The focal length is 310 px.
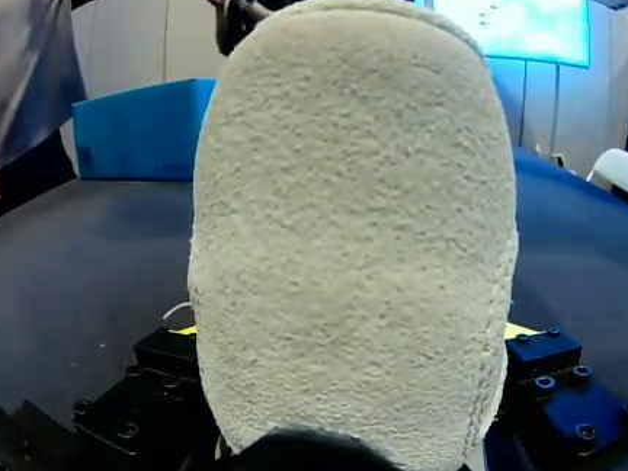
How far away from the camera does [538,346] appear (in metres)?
0.06

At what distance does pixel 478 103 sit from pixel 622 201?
0.51m

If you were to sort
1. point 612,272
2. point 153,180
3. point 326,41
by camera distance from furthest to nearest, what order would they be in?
point 153,180, point 612,272, point 326,41

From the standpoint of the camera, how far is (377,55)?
4.1 centimetres

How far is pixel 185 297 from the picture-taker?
0.18m

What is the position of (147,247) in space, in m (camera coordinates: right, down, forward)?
(-0.141, 0.014, 0.233)

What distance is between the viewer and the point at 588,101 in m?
1.43

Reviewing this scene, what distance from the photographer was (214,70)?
230.1 cm

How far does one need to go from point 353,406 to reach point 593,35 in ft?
8.95

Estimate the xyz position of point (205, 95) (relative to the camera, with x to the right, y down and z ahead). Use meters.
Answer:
(-0.158, -0.189, 0.380)

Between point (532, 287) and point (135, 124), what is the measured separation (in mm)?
511

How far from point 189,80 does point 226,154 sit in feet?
1.25

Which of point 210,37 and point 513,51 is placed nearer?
point 513,51

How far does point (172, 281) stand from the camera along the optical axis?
0.625 ft

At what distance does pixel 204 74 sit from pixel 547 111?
2.74 meters

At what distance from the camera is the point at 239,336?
0.166ft

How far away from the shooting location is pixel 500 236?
4.6 cm

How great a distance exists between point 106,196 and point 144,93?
0.15 m

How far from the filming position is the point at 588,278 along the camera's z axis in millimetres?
158

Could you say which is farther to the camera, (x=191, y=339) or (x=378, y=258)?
(x=191, y=339)

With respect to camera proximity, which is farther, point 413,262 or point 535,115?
point 535,115

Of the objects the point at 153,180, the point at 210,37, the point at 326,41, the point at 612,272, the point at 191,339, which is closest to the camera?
the point at 326,41

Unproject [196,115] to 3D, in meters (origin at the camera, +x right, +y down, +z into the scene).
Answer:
(-0.162, -0.155, 0.371)
